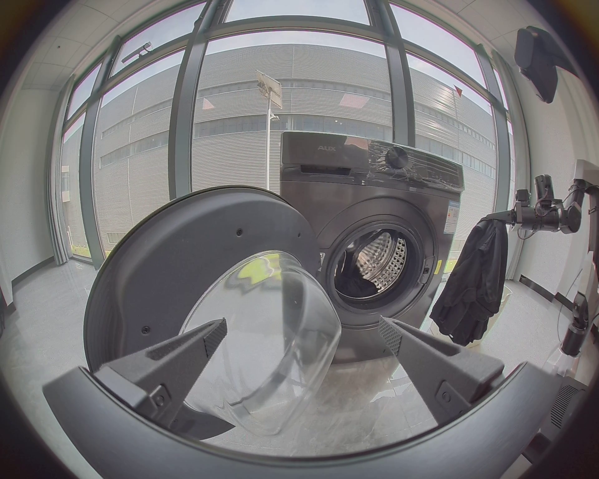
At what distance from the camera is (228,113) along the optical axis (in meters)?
0.880

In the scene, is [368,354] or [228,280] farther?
[368,354]

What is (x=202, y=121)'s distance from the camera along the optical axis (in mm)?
879

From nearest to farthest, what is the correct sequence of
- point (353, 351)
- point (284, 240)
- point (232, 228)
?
point (232, 228) → point (284, 240) → point (353, 351)

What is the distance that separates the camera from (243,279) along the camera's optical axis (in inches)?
7.26

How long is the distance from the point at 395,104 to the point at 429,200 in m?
0.936

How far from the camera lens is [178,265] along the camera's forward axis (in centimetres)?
11.8

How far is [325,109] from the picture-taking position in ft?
2.881

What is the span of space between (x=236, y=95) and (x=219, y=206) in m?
1.233

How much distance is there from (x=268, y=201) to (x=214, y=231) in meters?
0.083

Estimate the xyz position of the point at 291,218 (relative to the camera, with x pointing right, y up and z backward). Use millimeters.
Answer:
(-12, 32, -252)

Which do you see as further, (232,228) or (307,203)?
(307,203)

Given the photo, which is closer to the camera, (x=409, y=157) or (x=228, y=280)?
(x=228, y=280)

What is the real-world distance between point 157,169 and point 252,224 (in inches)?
49.51

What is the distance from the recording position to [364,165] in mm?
359

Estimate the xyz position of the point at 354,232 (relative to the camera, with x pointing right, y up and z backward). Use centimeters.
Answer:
(15.0, 1.7, -42.3)

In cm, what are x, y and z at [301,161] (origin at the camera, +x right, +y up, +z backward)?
(0.6, 18.0, -35.6)

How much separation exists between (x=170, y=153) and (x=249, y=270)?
112.2 cm

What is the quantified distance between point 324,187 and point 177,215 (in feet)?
1.078

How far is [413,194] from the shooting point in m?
0.387

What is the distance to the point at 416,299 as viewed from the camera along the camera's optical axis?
498mm

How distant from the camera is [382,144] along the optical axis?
1.163 ft

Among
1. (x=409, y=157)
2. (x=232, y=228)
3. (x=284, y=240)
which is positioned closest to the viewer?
(x=232, y=228)
